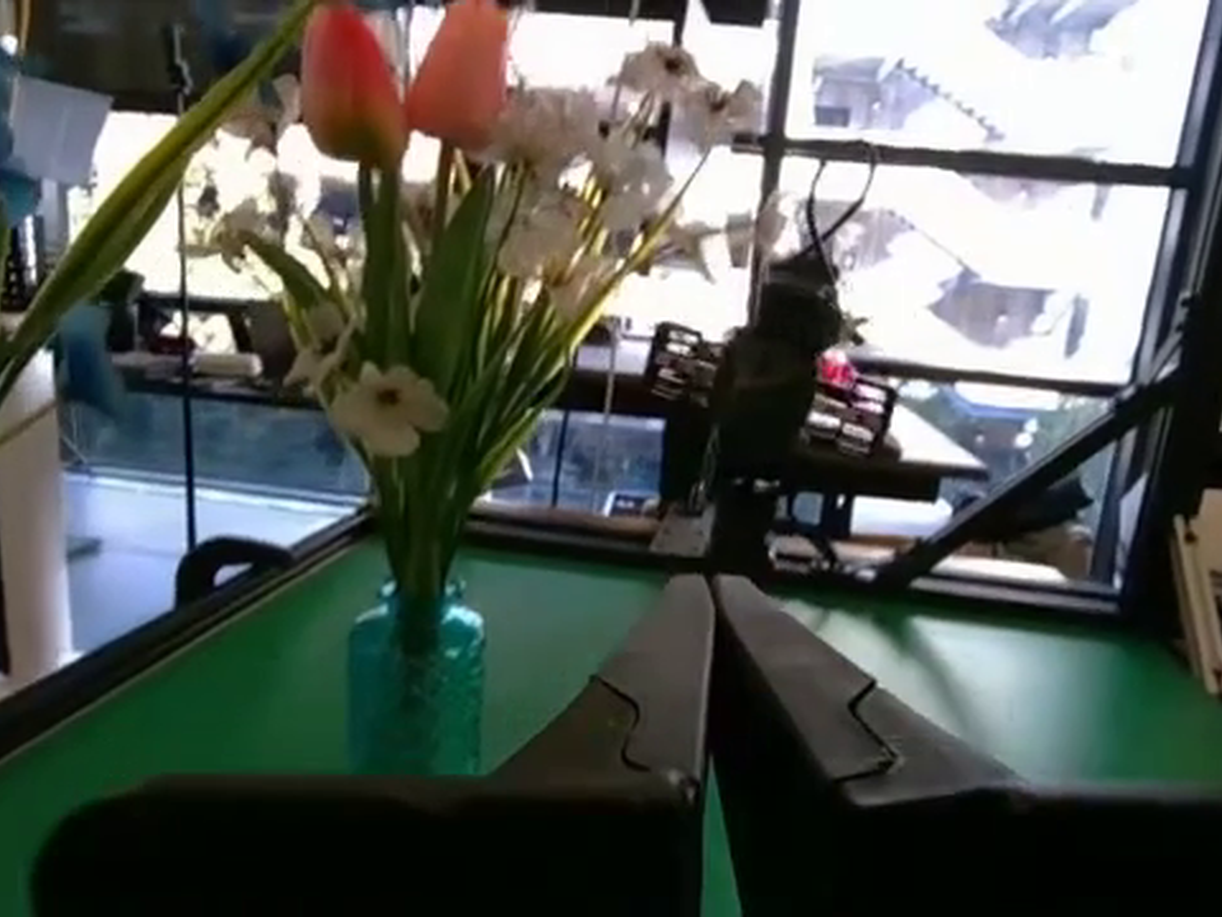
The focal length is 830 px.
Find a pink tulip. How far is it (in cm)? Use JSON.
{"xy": [456, 92], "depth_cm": 26.1}
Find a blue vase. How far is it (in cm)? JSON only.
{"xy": [416, 645], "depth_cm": 32.8}
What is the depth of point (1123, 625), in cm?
73.4
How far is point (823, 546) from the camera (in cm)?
79.8
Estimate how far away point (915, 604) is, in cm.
74.0
